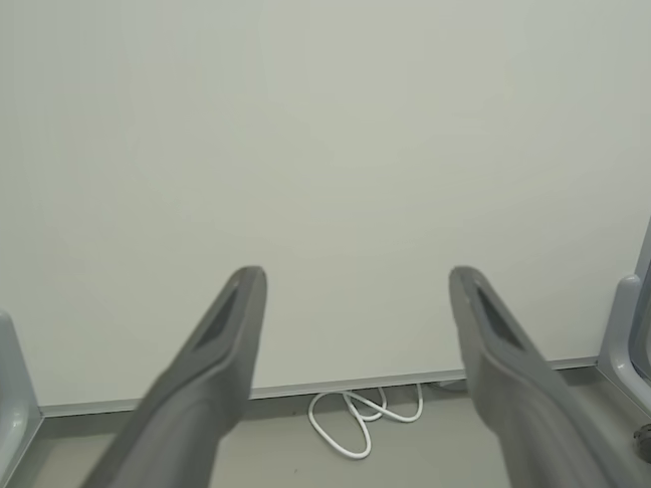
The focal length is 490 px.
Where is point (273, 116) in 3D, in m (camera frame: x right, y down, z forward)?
(-0.063, -0.158, 0.617)

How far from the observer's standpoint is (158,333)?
720 millimetres

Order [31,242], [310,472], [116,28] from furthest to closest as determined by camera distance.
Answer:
[310,472], [31,242], [116,28]

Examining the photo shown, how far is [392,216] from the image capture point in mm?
685

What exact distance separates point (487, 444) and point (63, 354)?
64.8 centimetres

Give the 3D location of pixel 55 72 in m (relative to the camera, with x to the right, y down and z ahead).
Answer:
(-0.302, -0.193, 0.576)

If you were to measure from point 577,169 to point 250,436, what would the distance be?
25.51 inches

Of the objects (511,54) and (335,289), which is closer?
(511,54)

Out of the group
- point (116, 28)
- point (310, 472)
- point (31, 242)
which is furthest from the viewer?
point (310, 472)

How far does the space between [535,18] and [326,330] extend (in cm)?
51.8

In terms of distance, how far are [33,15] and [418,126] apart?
455mm

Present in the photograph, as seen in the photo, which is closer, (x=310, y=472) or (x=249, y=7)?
(x=249, y=7)

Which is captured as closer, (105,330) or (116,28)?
(116,28)

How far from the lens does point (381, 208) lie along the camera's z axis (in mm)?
679

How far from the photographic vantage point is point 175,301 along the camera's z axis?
0.70 m

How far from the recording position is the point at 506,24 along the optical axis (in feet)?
1.96

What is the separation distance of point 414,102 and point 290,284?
0.993 feet

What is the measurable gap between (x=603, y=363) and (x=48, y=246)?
0.89 meters

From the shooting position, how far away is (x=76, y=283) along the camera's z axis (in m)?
0.68

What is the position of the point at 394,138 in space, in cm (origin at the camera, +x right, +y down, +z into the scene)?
(9.1, -14.0, 64.1)

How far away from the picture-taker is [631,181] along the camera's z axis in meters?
0.70

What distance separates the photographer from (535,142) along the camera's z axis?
0.66m

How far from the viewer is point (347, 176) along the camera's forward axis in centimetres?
65.6
